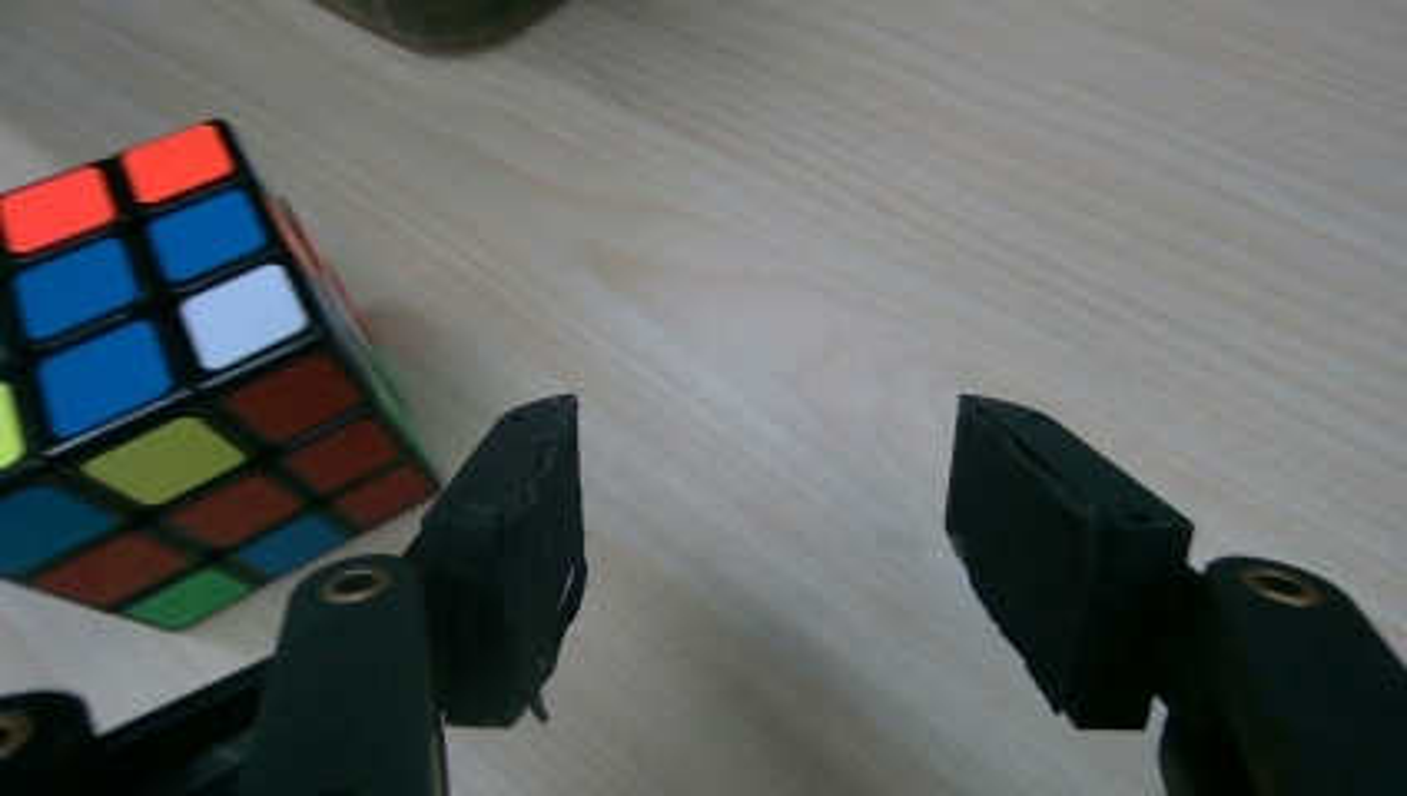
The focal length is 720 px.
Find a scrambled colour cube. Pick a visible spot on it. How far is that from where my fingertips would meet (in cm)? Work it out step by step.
Where the fingertips would meet: pixel (759, 439), depth ≈ 11.2 cm
Scrambled colour cube: pixel (180, 356), depth ≈ 9.9 cm
Ahead = object depth - fingertip depth = 9.9 - 11.2 = -1.3 cm
Right of the fingertips ≈ -8.1 cm
Down from the fingertips ≈ -1.2 cm
Distance = sqrt(ahead^2 + right^2 + down^2) = sqrt((-1.3)^2 + (-8.1)^2 + (-1.2)^2) = 8.3 cm
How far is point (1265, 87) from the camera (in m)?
0.216
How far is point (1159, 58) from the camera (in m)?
0.222
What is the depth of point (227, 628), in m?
0.137
